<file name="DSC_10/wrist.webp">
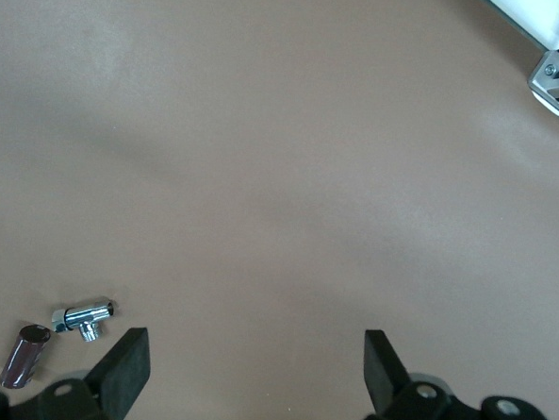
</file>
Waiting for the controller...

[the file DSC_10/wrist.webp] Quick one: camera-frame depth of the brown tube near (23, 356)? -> ~38 cm
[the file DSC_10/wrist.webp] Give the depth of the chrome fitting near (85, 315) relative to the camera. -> ~38 cm
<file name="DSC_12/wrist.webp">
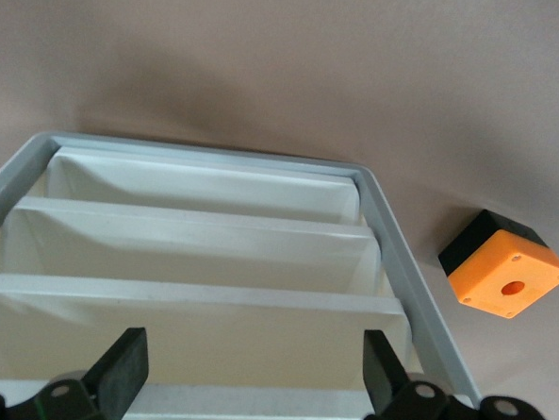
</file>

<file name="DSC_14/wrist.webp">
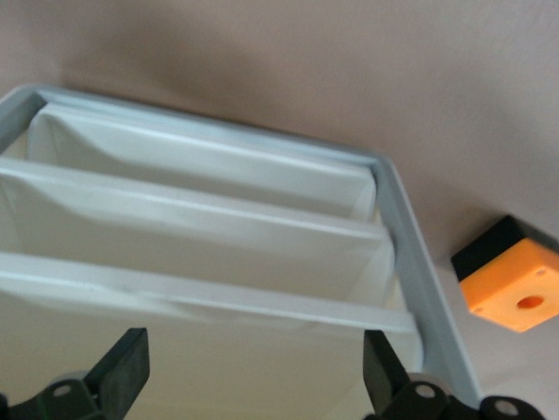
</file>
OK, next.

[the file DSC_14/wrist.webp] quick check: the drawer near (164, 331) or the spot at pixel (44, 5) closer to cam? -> The drawer near (164, 331)
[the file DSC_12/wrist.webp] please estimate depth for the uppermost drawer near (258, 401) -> ~16 cm
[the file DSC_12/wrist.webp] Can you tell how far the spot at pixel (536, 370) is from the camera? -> ~57 cm
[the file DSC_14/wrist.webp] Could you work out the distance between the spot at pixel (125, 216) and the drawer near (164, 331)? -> ~8 cm
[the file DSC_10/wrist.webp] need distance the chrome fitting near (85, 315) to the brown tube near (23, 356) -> ~8 cm
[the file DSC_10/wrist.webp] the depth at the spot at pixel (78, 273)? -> ~39 cm
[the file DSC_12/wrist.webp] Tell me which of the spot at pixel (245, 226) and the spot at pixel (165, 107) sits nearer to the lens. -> The spot at pixel (245, 226)
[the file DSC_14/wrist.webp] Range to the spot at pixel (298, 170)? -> ~29 cm
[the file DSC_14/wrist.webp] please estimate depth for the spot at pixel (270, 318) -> ~19 cm
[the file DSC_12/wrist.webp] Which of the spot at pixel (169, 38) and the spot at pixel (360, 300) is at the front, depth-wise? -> The spot at pixel (360, 300)
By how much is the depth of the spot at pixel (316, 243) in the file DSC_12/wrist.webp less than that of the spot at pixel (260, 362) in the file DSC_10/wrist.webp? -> 16 cm
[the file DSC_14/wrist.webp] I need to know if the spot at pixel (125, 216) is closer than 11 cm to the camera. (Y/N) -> N
